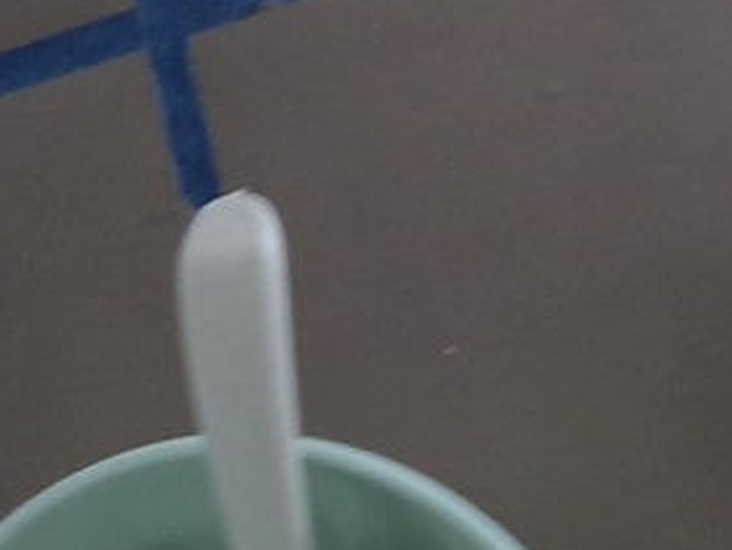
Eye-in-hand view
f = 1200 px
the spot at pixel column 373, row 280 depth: 0.257 metres.
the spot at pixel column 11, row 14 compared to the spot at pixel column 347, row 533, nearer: The spot at pixel column 347, row 533.
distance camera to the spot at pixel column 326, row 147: 0.262 metres.
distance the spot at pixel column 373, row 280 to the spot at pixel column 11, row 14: 0.105 metres.
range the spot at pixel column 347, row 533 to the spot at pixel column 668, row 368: 0.073 metres.
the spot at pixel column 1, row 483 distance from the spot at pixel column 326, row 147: 0.104 metres.
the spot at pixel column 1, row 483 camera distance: 0.270 metres.
